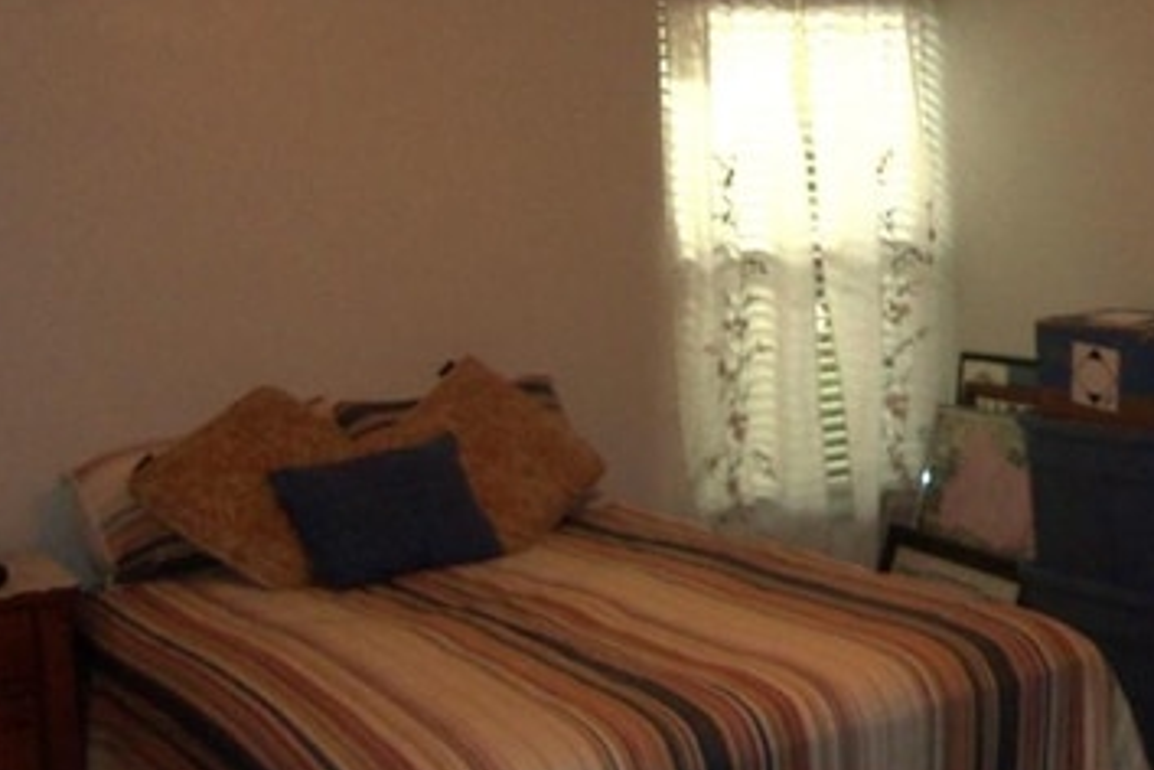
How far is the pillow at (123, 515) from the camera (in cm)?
358.1
